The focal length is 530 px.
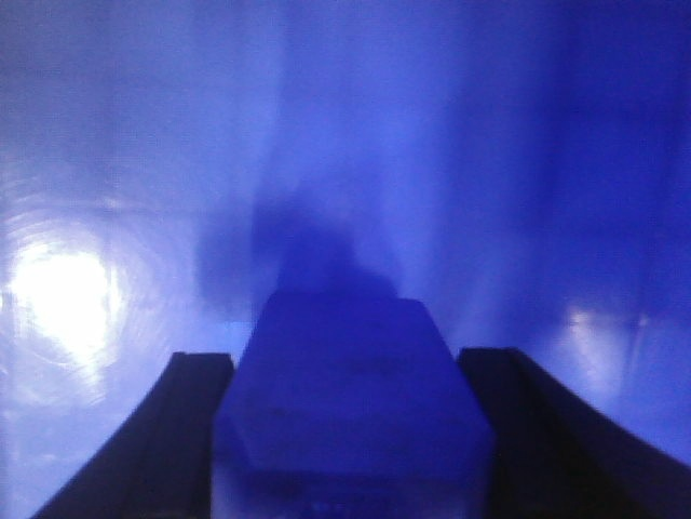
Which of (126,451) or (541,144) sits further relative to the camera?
(541,144)

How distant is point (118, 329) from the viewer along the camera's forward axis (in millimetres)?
156

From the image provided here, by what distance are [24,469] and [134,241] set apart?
77 mm

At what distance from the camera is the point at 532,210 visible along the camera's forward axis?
16.6 cm

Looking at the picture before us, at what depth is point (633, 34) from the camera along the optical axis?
15.9cm

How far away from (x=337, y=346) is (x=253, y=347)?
0.63 inches

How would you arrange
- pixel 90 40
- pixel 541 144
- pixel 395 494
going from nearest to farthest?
pixel 395 494 < pixel 90 40 < pixel 541 144

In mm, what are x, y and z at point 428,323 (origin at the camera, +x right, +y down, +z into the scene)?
(19, 19, 127)

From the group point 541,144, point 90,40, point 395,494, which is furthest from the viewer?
point 541,144

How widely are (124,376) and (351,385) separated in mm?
98

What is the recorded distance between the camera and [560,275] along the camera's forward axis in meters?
0.171

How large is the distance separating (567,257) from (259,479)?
0.426 feet

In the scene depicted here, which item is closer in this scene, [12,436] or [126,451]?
[126,451]

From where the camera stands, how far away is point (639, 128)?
6.48 inches

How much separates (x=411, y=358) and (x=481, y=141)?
0.084 metres

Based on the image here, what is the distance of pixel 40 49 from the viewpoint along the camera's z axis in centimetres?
14.1

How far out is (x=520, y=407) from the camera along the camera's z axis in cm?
9.4

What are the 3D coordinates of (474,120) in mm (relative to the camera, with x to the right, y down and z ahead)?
(38, -36, 159)

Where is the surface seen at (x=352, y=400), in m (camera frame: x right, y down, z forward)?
(0.001, 0.025, 0.085)

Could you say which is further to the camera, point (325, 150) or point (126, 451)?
point (325, 150)

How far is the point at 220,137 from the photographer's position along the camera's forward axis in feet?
0.494

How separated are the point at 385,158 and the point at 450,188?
2.2cm

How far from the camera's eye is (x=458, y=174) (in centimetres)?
16.1
